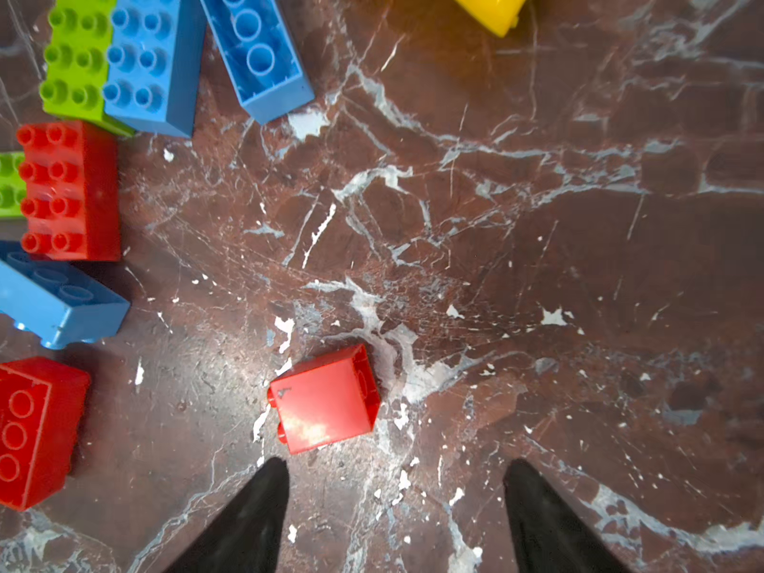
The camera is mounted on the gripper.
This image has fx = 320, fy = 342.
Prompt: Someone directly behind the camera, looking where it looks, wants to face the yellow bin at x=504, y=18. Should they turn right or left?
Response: right

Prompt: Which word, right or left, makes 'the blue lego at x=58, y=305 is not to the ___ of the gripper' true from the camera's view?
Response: right

